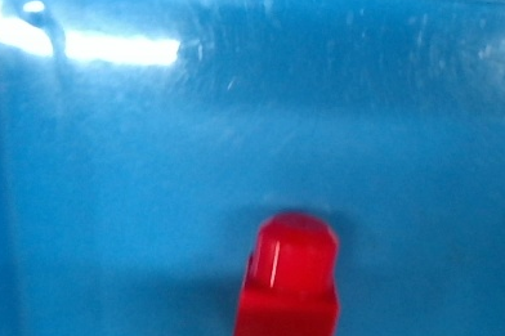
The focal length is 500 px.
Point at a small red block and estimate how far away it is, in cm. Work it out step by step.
Pixel: (285, 307)
Opposite edges: (238, 298), (338, 314)
Size in the image = √((338 − 238)² + (314 − 298)²) = 101 px
Actual size ≈ 3.1 cm
Distance = focal length × actual size / size in the image = 500 × 3.1 / 101 = 15.3 cm
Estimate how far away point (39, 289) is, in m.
0.180
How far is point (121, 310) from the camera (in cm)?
18.4
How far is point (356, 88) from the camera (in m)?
0.162
